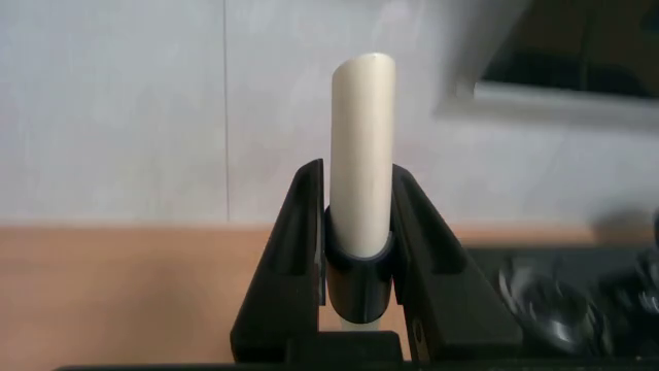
Input: What's the distance to point column 98, row 45 from the camera position?
Output: Depth: 53.4 cm.
Input: Ranking point column 624, row 226 and point column 628, row 47 by distance from the camera, which comes out farther?
Output: I think point column 624, row 226.
Input: Tell me the distance from the camera to point column 241, row 99.
Output: 62.0 cm from the camera.
Input: From where this photo was taken, how far away is point column 67, row 109?
Output: That's 58.0 cm.
Input: Of the two, point column 79, row 37 and point column 618, row 340, which is closest to the camera?
Output: It looks like point column 79, row 37 is nearer.
Input: how far is it point column 79, row 37 to point column 618, row 340
Output: Straight line: 114.6 cm.
